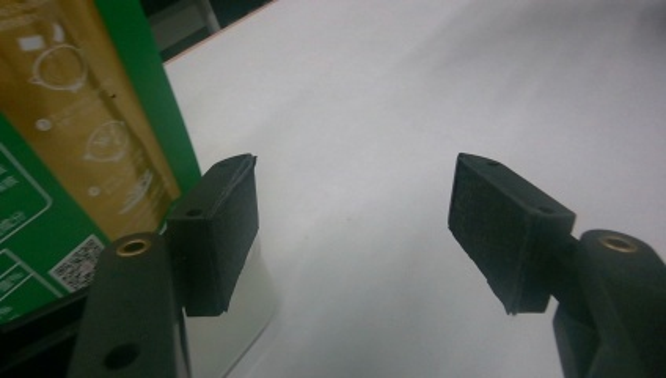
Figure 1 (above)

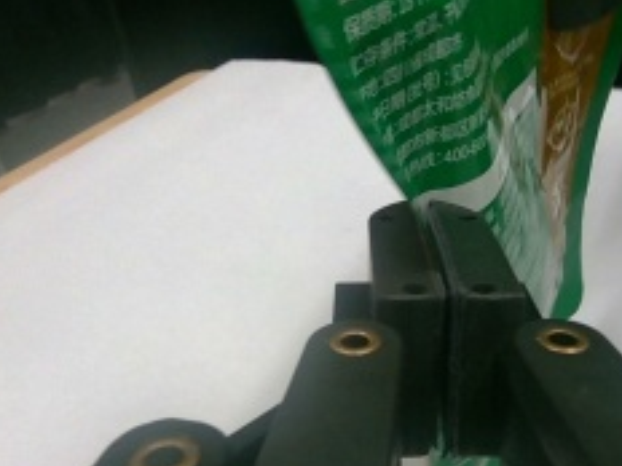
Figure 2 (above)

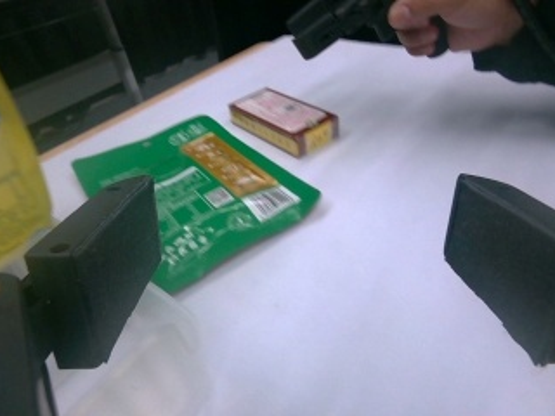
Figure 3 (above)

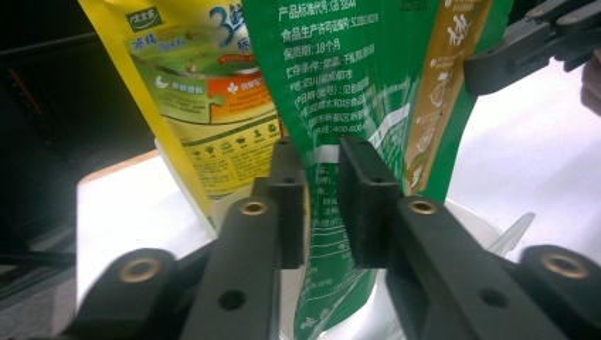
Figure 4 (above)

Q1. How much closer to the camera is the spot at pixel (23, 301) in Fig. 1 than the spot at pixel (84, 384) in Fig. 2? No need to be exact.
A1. 16 cm.

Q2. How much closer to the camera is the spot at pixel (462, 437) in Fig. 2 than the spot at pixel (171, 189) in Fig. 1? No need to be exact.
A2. 8 cm.

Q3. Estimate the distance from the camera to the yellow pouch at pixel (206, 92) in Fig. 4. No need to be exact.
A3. 21 cm.

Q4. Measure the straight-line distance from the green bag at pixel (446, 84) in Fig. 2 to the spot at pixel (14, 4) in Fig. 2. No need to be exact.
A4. 247 cm.

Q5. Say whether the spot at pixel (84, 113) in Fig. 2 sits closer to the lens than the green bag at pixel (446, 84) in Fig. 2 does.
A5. No.

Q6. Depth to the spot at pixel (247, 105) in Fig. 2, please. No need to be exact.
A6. 51 cm.

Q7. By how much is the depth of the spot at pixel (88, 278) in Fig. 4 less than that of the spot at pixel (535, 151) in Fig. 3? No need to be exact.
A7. 9 cm.

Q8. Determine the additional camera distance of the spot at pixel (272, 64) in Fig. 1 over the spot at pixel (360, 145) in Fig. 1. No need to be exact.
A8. 12 cm.

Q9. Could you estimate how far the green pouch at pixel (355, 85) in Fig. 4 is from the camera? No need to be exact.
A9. 10 cm.

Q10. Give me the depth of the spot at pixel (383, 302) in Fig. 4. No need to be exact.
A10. 20 cm.

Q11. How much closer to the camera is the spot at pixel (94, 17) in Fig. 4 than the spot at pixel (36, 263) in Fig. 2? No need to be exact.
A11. 19 cm.

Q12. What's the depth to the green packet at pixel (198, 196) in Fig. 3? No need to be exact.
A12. 33 cm.

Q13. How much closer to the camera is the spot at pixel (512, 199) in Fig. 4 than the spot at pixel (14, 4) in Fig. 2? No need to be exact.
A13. 193 cm.

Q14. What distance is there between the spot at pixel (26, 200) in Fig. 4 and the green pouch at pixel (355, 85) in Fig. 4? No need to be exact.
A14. 153 cm.

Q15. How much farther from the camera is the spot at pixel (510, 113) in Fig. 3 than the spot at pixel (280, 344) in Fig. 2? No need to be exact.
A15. 13 cm.

